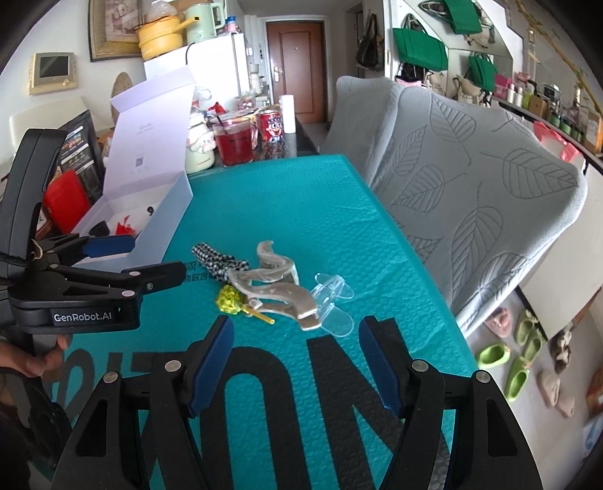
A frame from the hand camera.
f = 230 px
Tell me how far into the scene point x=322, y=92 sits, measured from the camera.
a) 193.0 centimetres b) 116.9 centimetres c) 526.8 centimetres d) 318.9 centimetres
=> d)
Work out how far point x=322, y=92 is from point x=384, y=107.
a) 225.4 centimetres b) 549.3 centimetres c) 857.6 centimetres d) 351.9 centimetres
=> d)
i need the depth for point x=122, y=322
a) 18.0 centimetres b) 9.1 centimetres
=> b)
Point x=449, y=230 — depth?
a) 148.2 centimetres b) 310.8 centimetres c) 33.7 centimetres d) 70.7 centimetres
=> c)
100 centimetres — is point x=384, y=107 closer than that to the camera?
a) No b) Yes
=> b)
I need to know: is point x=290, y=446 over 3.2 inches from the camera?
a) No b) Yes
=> b)
